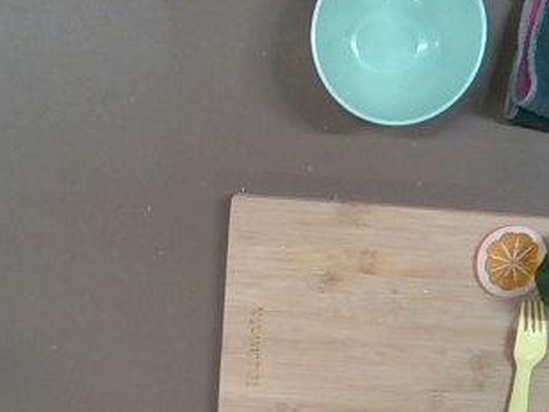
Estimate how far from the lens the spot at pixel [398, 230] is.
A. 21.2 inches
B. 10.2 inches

A

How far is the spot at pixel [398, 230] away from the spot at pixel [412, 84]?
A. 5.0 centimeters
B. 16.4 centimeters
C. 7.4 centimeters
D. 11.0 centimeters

D

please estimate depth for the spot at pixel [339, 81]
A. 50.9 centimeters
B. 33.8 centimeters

A

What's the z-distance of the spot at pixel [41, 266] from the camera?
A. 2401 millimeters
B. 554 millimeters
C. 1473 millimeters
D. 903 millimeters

B

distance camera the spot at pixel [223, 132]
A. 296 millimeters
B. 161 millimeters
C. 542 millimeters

C

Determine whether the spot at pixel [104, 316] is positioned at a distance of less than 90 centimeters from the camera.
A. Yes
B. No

A

